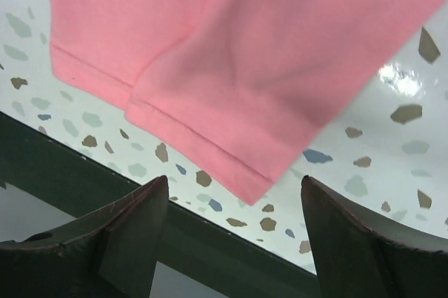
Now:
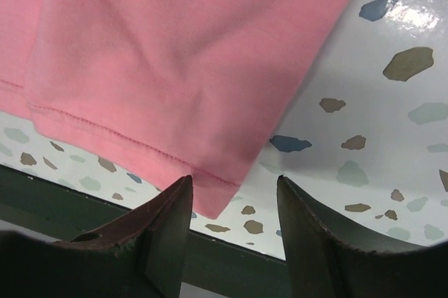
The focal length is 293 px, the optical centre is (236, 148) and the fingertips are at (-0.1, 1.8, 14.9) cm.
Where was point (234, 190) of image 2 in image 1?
[269, 186]
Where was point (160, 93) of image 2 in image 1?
[236, 106]
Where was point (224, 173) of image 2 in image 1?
[265, 171]
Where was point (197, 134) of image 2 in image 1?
[252, 139]
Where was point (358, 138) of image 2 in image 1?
[365, 158]
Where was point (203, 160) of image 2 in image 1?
[251, 159]
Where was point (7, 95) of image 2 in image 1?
[110, 88]
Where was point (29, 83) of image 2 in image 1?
[144, 84]
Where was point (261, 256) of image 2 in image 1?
[265, 253]
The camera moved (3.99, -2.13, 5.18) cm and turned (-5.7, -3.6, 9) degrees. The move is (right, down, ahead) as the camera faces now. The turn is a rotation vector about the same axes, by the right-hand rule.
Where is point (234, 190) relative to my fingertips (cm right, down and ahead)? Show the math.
In image 1: (269, 186)
Lens distortion: small
With the camera's turn undone = (269, 186) rotated by (5.7, 3.6, -9) degrees = (291, 150)
Disparity in x = 291 - 234 = 57 px
Pixels from centre = 291 - 236 = 55 px
Depth = (focal length × move right - pixels from centre × move ahead) / disparity = (293 × 3.99 - 55 × 5.18) / 57 = (1169.07 - 284.9) / 57 = 884.17 / 57 = 15.5 cm
Right of the camera = (x - centre x) × depth / focal length = (234 - 236) × 15.5 / 293 = -0.1 cm
Down from the camera = (y - centre y) × depth / focal length = (190 - 148) × 15.5 / 293 = 2.2 cm
From the fingertips = (right, down, depth) - fingertips = (-0.1, 2.2, 15.5) - (-0.1, 1.8, 14.9) = (0.0, 0.4, 0.6) cm
Would the fingertips close on that exact spot? yes
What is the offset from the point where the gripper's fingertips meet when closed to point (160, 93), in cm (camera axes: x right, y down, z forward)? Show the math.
In image 1: (236, 106)
Lens distortion: small
With the camera's turn undone = (236, 106) rotated by (5.7, 3.6, -9) degrees = (246, 75)
Disparity in x = 246 - 160 = 86 px
Pixels from centre = 246 - 236 = 10 px
Depth = (focal length × move right - pixels from centre × move ahead) / disparity = (293 × 3.99 - 10 × 5.18) / 86 = (1169.07 - 51.8) / 86 = 1117.27 / 86 = 13.0 cm
Right of the camera = (x - centre x) × depth / focal length = (160 - 236) × 13.0 / 293 = -3.4 cm
Down from the camera = (y - centre y) × depth / focal length = (93 - 148) × 13.0 / 293 = -2.4 cm
From the fingertips = (right, down, depth) - fingertips = (-3.4, -2.4, 13.0) - (-0.1, 1.8, 14.9) = (-3.3, -4.2, -1.9) cm
Would the fingertips close on that exact spot? no
